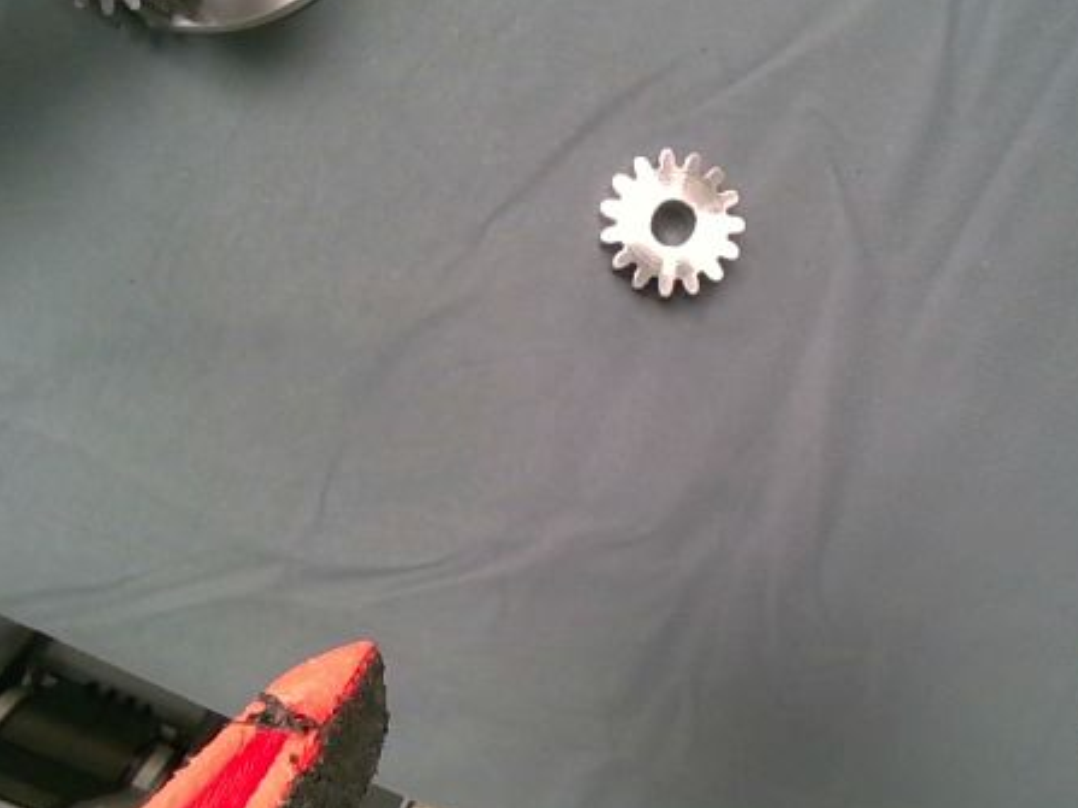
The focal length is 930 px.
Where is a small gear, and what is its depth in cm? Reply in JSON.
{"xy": [676, 223], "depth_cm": 33.4}
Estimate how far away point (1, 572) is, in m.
0.335
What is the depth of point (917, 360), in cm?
36.7
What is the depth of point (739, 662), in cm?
37.4
